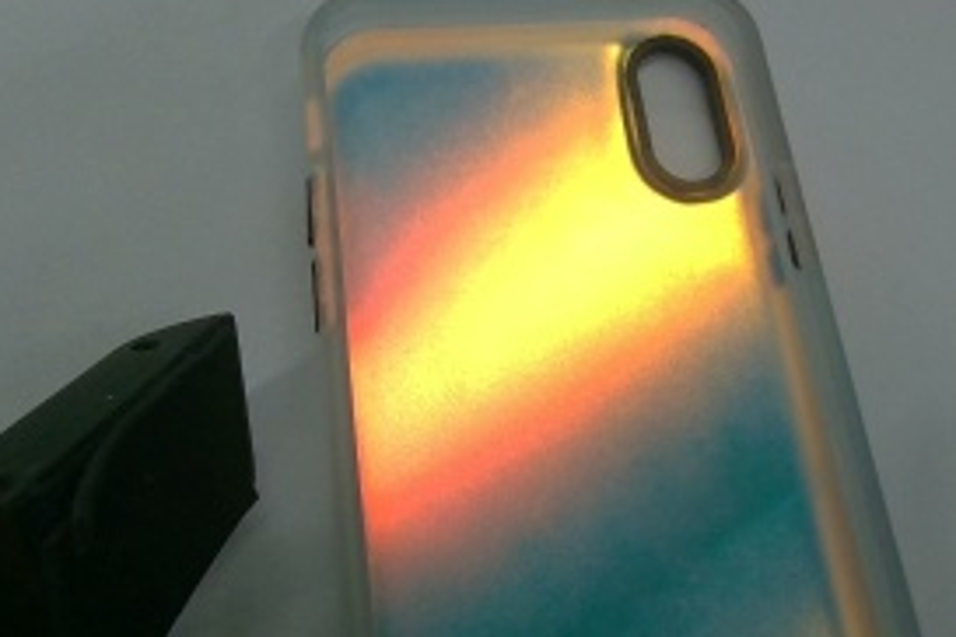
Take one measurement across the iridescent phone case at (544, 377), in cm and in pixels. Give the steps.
True size ≈ 7.9 cm
Edge pixels: (340, 394), (839, 353)
Apparent size = √((839 − 340)² + (394 − 353)²) = 501 px
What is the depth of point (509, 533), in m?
0.107
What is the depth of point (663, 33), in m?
0.137
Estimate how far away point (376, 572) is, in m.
0.102
